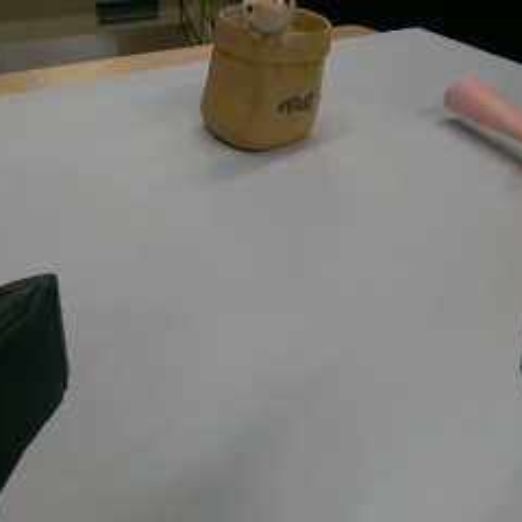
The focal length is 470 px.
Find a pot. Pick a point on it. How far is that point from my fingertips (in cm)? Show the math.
Where the fingertips would meet: pixel (284, 292), depth ≈ 11.4 cm
Pot: pixel (264, 77), depth ≈ 29.4 cm
Forward = object depth − fingertip depth = 29.4 − 11.4 = 18.0 cm
Right of the fingertips ≈ 0.3 cm
Down from the fingertips ≈ -12.2 cm
Total distance = √(forward² + right² + down²) = √(18.0² + 0.3² + (-12.2)²) = 21.7 cm
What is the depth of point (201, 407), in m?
0.17
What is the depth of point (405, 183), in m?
0.32
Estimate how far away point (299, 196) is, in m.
0.29
